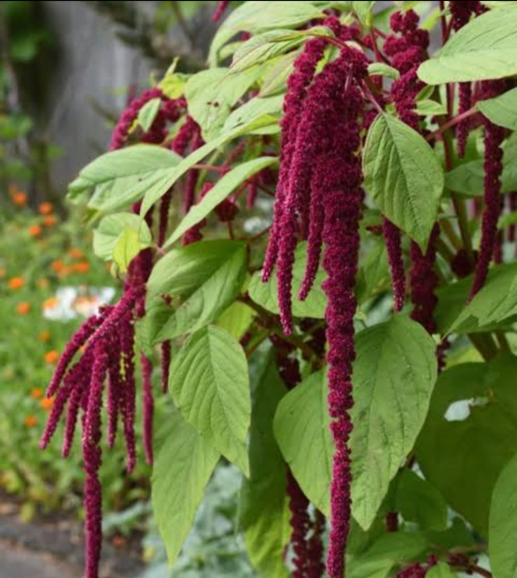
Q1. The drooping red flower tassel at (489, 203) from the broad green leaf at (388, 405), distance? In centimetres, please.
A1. About 21.7 centimetres

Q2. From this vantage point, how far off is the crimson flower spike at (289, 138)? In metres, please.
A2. About 1.383 metres

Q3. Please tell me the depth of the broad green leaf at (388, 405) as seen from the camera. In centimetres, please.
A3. About 146.0 centimetres

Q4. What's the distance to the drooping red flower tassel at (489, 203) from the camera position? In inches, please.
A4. About 58.7 inches

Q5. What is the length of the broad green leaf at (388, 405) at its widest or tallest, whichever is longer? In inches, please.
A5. About 7.8 inches

